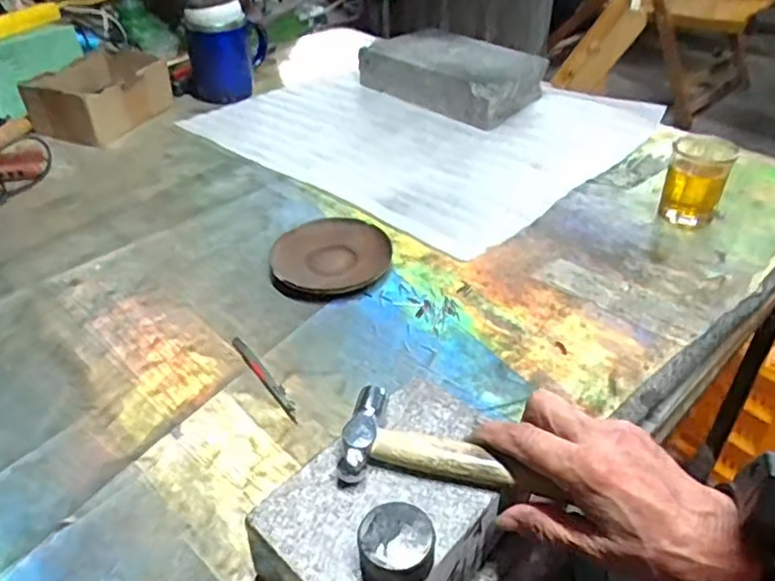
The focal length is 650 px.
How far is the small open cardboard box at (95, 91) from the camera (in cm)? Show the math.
Endpoints: (33, 127), (167, 66)
Real size ≈ 20.2 cm
Size in the image = √((167 − 33)² + (127 − 66)²) = 147 px
Depth = focal length × real size ÷ size in the image = 650 × 20.2 ÷ 147 = 89.3 cm
